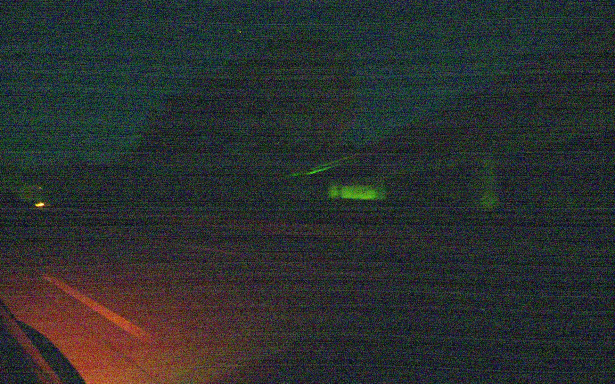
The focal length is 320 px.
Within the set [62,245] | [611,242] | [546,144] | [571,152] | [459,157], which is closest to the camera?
[611,242]

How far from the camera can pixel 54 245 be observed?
31.5ft

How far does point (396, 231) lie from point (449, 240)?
97 centimetres

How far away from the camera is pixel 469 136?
19.2 meters

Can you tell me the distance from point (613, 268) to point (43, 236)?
626 inches

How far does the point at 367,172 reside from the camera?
3316 cm

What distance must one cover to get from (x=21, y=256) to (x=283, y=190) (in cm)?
2873

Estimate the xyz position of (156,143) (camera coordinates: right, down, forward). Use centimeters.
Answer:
(-1865, -591, 4078)

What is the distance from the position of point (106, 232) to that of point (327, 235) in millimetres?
10421

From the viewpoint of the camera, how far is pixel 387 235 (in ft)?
21.1

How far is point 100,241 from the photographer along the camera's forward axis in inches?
411

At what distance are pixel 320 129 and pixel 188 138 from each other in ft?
45.9

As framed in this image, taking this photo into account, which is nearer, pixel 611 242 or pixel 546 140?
pixel 611 242

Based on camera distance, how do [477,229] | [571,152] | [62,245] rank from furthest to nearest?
[571,152]
[62,245]
[477,229]

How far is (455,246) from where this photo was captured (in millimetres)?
5592

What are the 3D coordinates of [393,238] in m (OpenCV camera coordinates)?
(1.79, 0.92, 6.34)

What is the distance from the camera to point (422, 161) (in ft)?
84.3

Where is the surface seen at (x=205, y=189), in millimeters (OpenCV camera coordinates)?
(-14878, -194, 49031)

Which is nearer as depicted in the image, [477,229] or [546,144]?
[477,229]

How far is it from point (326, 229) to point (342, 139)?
25856 mm

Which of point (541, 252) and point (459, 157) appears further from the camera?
point (459, 157)

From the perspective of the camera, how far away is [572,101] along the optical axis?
12753 millimetres

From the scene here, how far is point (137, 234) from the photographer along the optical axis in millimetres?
12188
